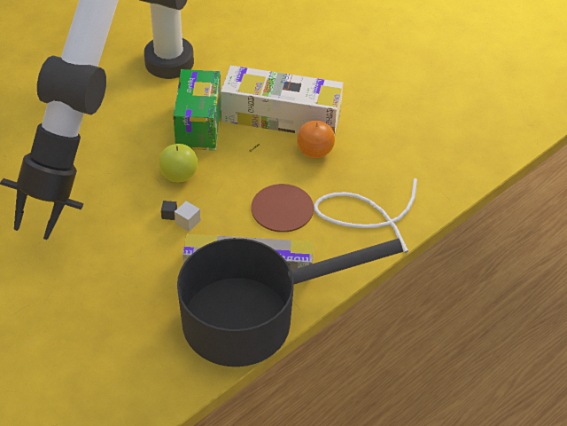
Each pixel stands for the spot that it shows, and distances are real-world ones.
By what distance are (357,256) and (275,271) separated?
0.444ft

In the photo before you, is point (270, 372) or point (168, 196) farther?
point (270, 372)

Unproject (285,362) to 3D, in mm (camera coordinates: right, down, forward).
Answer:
(5, 367, 2620)

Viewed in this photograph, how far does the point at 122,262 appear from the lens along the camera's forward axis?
169.1 cm

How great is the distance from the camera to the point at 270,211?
1.76 metres

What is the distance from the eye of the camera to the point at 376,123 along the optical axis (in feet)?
6.27

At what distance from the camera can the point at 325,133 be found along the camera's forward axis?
5.947 feet

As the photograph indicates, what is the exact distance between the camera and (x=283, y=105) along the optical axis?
1845mm

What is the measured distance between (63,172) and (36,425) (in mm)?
363

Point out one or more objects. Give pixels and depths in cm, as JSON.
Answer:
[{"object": "box", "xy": [198, 109], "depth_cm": 181.1}, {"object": "cube", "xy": [187, 216], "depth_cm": 171.9}]

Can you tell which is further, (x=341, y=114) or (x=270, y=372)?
(x=270, y=372)

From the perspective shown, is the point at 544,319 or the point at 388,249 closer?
the point at 388,249

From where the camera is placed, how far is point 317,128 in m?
1.81

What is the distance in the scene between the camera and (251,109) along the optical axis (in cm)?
186.9

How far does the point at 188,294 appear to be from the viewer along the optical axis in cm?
162.0

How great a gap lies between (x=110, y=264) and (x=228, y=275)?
190 millimetres

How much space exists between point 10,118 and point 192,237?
18.14 inches

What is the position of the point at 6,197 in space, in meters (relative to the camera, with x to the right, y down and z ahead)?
(-0.462, -0.026, 1.776)
